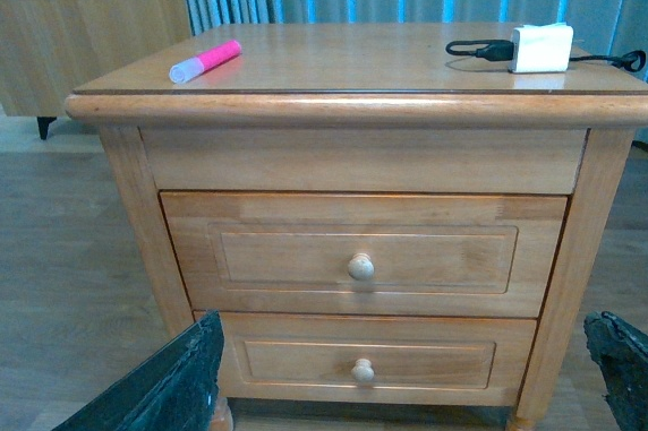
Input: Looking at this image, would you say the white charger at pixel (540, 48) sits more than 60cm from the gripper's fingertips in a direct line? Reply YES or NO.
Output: NO
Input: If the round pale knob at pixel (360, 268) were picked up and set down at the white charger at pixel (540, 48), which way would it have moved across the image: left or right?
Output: right
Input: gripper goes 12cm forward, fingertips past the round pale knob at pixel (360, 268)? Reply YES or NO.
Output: NO
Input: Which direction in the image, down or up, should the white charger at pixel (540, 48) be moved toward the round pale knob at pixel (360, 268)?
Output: down
